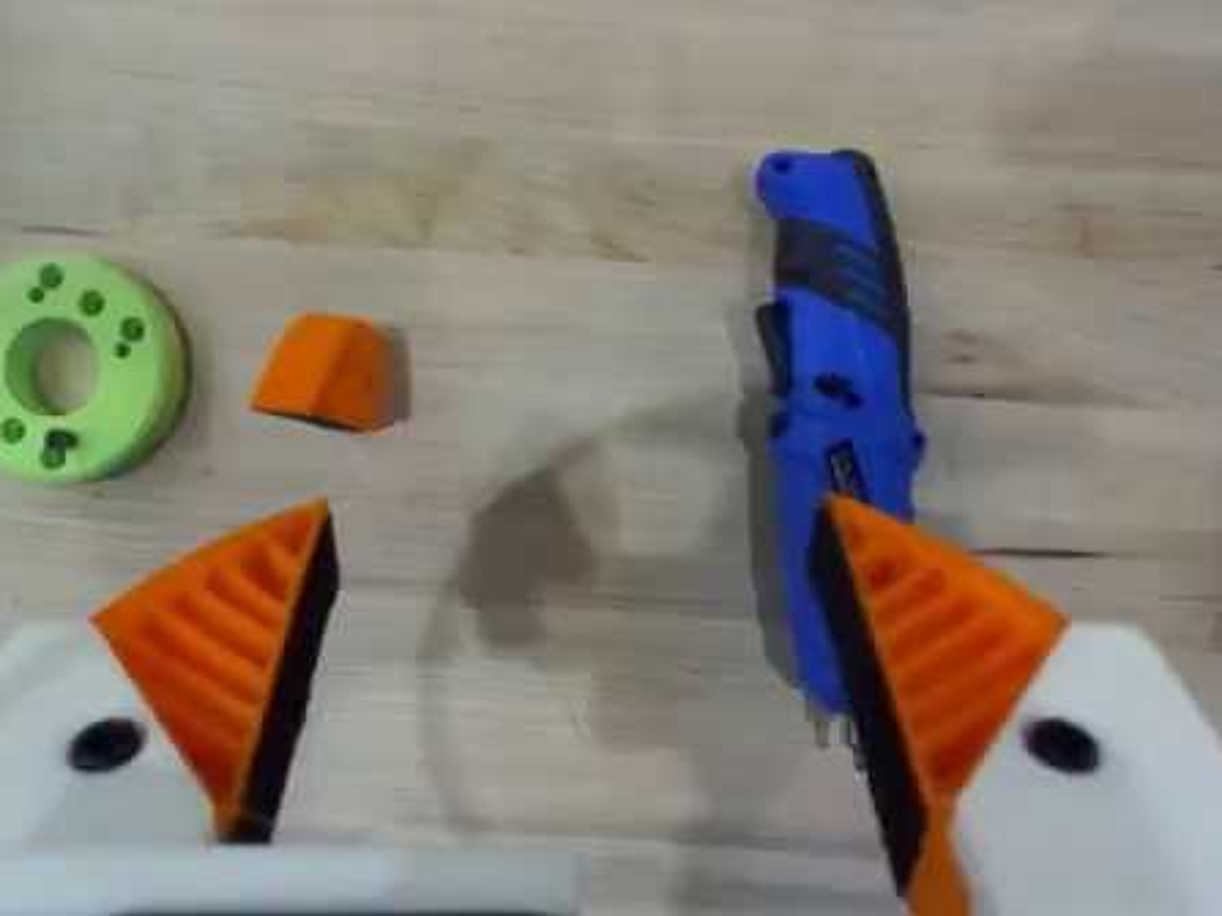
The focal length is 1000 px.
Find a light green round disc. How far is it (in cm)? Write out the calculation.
Location: (50, 296)
Endpoints: (65, 255), (65, 482)
Span in the image = 482 − 255 = 227 px
True span ≈ 8.7 cm
Depth = focal length × true span / span in the image = 1000 × 8.7 / 227 = 38.3 cm
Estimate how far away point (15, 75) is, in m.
0.408
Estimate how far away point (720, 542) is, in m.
0.392
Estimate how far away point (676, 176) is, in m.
0.396
